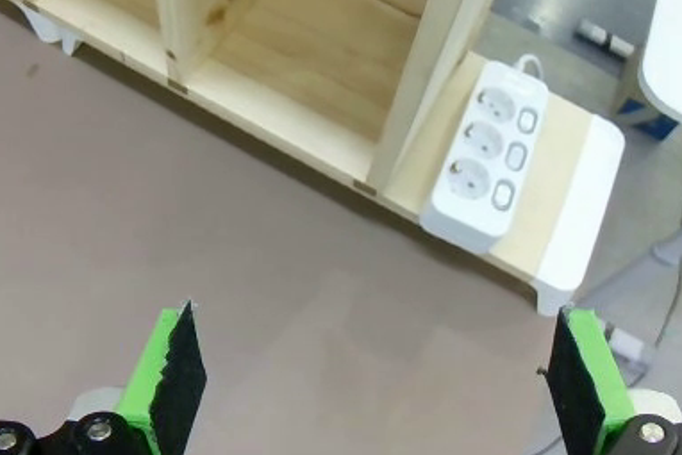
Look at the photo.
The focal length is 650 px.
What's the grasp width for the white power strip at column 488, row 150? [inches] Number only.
2.7
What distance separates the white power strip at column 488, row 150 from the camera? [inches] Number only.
21.5
